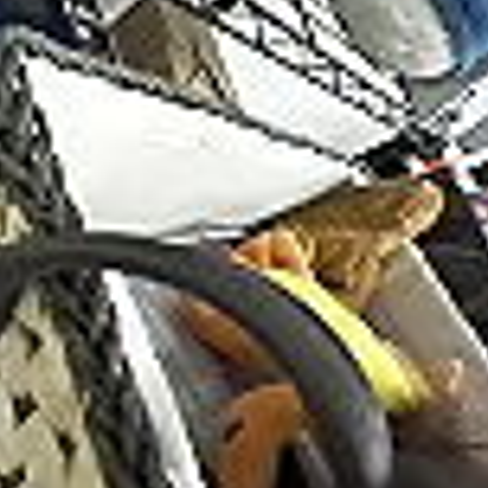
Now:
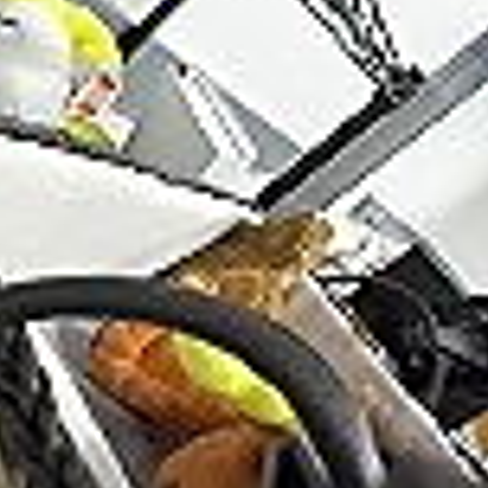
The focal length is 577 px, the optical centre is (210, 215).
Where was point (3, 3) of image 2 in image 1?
out of view
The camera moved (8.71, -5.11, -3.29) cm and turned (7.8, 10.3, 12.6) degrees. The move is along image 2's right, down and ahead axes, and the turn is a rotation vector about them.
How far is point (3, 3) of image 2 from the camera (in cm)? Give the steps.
Same point in image 1: out of view, so can't triangulate
Depth: about 52.9 cm
